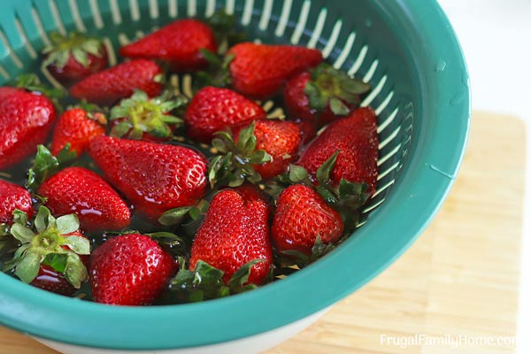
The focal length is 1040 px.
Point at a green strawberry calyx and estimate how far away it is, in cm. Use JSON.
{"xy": [326, 188], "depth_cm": 42.8}
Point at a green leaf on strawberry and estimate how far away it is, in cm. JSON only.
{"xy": [211, 280], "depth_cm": 38.7}
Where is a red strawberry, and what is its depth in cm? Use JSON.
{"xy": [151, 173], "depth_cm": 42.3}
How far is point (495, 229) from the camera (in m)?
0.471
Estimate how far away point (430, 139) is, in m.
0.384
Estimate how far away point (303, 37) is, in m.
0.512
